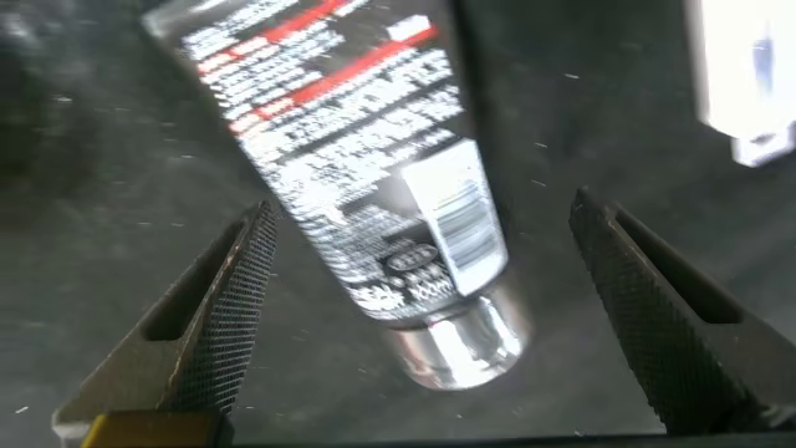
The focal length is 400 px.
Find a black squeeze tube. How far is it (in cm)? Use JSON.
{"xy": [327, 74], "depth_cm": 10.0}
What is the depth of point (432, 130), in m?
0.099
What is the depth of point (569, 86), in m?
0.122
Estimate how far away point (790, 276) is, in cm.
17.5
